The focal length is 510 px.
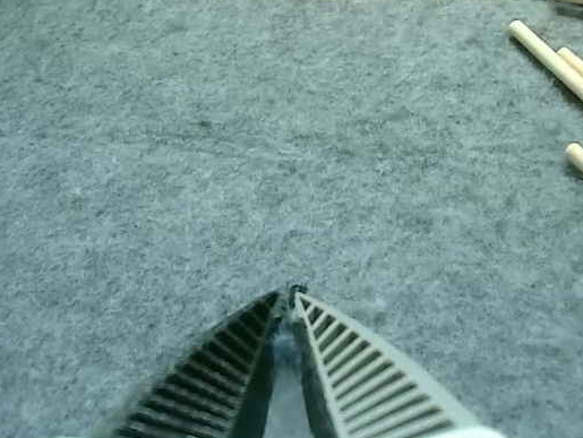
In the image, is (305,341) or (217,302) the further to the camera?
(217,302)

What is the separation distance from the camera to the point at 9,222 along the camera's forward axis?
0.746 ft

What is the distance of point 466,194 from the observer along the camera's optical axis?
0.184 m

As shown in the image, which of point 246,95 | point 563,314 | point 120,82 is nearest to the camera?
point 563,314

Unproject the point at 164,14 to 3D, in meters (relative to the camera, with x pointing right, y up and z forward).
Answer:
(-0.065, 0.106, 0.268)

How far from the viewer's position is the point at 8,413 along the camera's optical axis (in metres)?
0.188

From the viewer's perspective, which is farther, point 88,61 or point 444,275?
point 88,61

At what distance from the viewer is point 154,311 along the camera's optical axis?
0.193m

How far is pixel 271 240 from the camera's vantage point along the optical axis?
19.4 centimetres

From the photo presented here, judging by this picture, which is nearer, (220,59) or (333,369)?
(333,369)

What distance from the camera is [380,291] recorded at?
0.576ft

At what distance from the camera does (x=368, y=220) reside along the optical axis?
18.8 centimetres

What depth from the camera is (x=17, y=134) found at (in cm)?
25.2

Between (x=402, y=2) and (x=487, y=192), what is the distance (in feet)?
0.346

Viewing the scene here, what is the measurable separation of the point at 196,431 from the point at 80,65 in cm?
23.0

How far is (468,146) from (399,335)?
0.078 metres

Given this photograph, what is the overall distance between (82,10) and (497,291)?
0.842 ft

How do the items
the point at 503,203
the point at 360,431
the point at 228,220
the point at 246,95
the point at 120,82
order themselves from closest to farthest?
the point at 360,431 → the point at 503,203 → the point at 228,220 → the point at 246,95 → the point at 120,82

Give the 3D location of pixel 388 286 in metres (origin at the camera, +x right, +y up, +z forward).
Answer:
(0.034, -0.024, 0.175)

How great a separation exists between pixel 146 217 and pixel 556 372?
0.523 feet

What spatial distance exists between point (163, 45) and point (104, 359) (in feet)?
0.501

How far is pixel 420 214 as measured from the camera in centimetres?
18.4

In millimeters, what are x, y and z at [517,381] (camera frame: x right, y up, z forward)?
(69, -50, 153)
